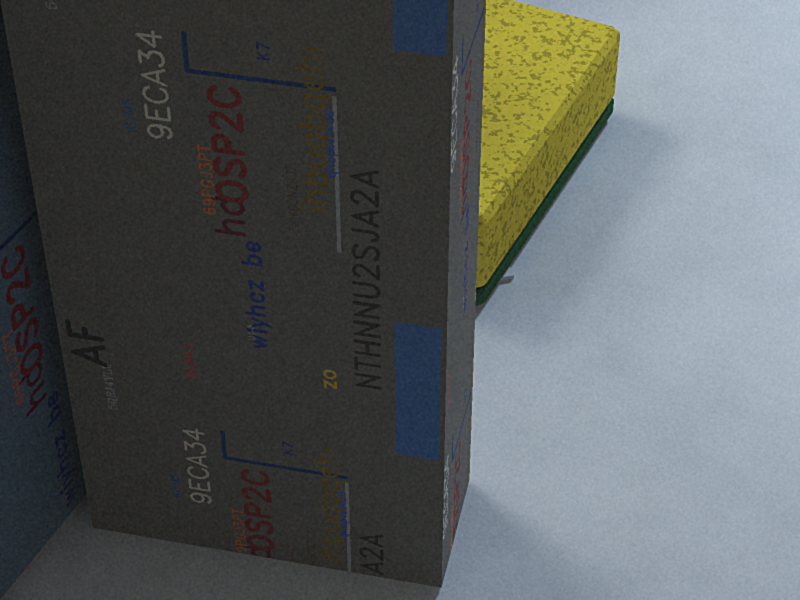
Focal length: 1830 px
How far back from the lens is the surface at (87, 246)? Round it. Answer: Roughly 0.40 m
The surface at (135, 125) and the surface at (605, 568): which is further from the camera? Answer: The surface at (605, 568)
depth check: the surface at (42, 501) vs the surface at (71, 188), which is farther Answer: The surface at (42, 501)
